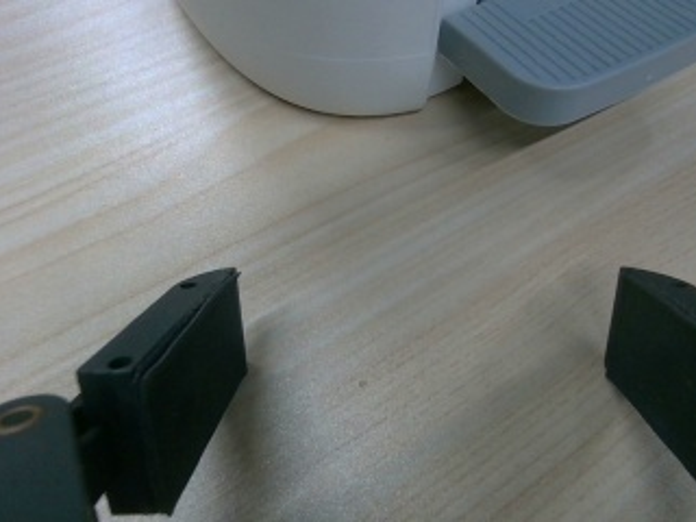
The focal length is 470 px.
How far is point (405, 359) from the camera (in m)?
0.107
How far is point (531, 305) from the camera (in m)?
0.114
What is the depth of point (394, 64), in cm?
12.3
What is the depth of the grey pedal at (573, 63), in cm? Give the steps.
True size ≈ 6.2 cm
Edges: (451, 63), (694, 63)
Size in pixels = 694 - 451 = 243 px
Depth = focal length * true size / size in pixels = 470 * 6.2 / 243 = 12.0 cm
